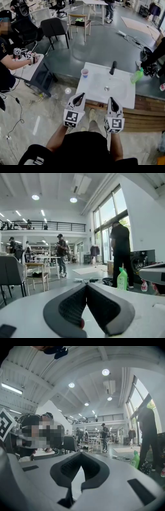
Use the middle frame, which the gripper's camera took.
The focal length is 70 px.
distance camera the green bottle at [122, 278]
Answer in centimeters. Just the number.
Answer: 57
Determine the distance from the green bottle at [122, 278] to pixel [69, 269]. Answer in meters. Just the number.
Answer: 3.54
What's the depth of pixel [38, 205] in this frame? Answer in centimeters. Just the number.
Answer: 499
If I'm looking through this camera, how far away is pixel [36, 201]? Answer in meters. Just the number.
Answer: 4.73
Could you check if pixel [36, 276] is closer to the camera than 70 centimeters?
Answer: no
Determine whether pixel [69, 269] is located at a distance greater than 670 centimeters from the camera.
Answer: no
